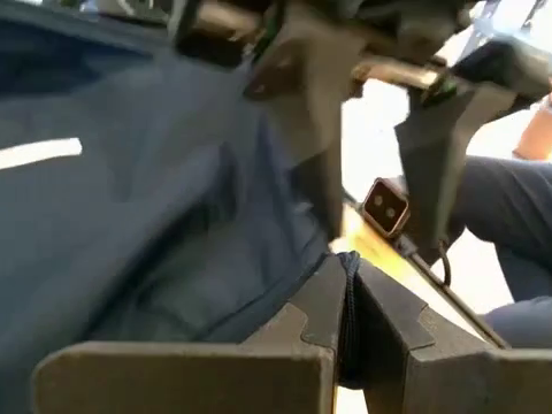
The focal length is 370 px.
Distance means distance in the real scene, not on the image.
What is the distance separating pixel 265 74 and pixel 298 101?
1.7 cm

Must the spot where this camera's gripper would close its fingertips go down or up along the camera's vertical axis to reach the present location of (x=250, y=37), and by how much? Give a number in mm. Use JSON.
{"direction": "up", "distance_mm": 82}

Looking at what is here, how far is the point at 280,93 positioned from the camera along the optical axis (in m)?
0.153

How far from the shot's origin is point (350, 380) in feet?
0.280

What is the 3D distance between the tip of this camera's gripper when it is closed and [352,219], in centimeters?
28.3

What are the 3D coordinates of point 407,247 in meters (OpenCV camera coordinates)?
(0.130, 0.040, 0.354)

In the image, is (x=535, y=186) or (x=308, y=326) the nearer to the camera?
(x=308, y=326)

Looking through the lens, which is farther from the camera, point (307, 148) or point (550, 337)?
point (550, 337)

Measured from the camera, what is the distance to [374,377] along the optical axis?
0.073 metres

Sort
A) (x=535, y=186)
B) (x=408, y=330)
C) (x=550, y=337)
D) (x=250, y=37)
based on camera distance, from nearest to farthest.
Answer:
(x=408, y=330) < (x=250, y=37) < (x=550, y=337) < (x=535, y=186)

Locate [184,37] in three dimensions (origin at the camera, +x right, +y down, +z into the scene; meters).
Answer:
(-0.032, -0.059, 0.134)

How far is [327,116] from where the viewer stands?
0.146 metres

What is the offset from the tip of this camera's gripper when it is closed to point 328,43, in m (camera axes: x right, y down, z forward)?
(-0.001, -0.083, 0.034)

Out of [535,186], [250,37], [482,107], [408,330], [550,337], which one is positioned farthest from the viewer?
[535,186]

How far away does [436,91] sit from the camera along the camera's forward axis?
0.609 feet

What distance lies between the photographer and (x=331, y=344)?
58 millimetres

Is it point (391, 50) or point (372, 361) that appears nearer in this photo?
point (372, 361)

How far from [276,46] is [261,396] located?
0.123 metres

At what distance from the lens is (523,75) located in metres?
0.176

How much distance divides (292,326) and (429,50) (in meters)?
0.151

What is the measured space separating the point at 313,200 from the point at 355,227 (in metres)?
0.231

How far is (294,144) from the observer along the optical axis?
0.507 feet

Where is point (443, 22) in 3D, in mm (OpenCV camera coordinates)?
(72, -79, 153)

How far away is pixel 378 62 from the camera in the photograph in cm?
16.9

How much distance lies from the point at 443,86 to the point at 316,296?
155 mm

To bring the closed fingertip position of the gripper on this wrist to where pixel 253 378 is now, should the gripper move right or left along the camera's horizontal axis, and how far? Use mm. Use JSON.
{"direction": "left", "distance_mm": 23}
